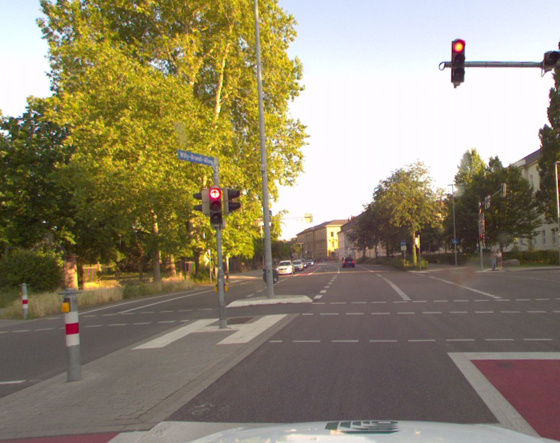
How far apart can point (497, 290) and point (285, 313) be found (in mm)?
10093

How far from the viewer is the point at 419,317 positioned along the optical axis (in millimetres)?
10418

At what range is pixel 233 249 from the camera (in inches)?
1674

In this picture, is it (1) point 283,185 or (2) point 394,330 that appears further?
(1) point 283,185

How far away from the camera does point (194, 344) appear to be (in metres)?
8.51

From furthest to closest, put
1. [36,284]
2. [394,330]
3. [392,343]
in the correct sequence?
[36,284] → [394,330] → [392,343]

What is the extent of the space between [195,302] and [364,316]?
940cm

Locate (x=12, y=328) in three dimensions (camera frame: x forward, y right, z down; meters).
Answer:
(14.82, -7.84, 3.24)

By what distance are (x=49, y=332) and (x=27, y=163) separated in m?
38.2

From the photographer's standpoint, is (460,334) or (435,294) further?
(435,294)

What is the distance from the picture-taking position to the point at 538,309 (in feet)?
36.2

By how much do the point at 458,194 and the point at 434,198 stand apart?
1234 cm

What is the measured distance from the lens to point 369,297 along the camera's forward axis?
1644 cm

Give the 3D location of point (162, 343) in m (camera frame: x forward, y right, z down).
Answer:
(8.94, -2.16, 2.35)

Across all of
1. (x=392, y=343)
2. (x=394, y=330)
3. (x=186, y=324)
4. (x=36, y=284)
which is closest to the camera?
(x=392, y=343)

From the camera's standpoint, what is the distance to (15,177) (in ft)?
154

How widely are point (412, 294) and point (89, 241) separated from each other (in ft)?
164

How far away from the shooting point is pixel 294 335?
8746 millimetres

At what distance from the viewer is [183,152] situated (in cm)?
1001

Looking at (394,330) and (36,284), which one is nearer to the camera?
(394,330)

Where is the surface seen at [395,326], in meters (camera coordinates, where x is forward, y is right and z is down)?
(9.32, 2.59, 2.26)

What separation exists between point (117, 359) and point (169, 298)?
49.3ft

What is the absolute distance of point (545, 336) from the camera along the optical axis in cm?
731
